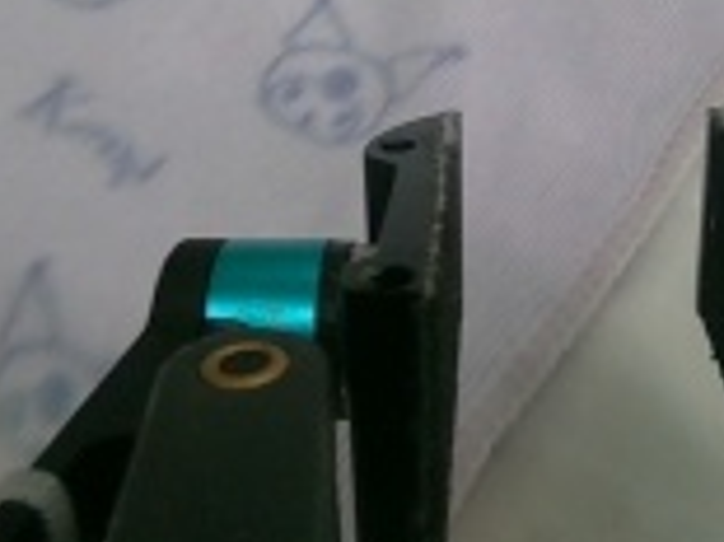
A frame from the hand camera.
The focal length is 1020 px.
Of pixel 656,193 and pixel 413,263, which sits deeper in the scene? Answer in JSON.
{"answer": "pixel 656,193"}

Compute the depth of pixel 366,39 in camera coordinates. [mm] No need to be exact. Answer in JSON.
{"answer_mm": 158}

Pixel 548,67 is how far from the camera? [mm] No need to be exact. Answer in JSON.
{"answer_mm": 149}

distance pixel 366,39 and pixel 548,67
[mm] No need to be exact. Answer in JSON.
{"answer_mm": 29}

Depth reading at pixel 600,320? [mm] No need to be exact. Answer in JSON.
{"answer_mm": 128}

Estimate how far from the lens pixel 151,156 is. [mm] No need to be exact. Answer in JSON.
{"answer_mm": 155}

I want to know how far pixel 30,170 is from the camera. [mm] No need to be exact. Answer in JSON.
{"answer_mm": 158}

